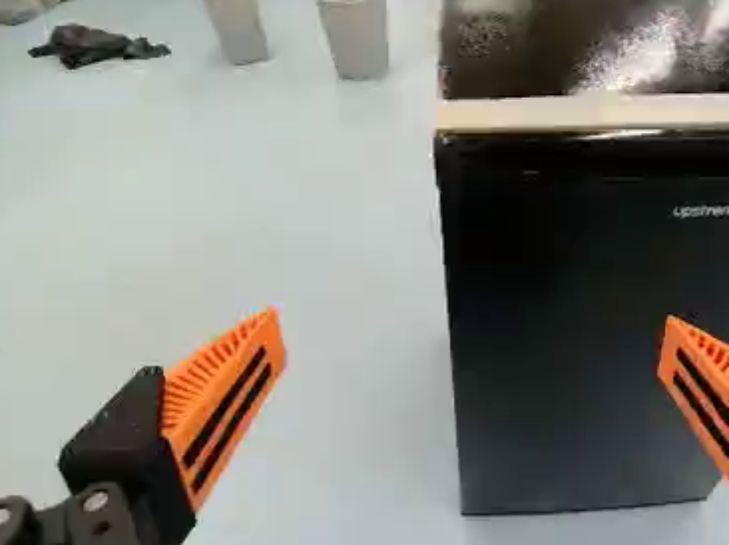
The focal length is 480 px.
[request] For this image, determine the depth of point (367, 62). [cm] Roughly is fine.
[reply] 213 centimeters from the camera.
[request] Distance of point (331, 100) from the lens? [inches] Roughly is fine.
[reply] 83 inches or so.
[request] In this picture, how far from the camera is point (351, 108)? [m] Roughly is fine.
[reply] Its depth is about 2.03 meters.
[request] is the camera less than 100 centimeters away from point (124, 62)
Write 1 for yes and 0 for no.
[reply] 0
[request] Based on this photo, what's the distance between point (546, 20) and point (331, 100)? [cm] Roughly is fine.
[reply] Approximately 169 centimeters.
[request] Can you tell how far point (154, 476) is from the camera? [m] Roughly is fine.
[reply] Maybe 0.13 meters.
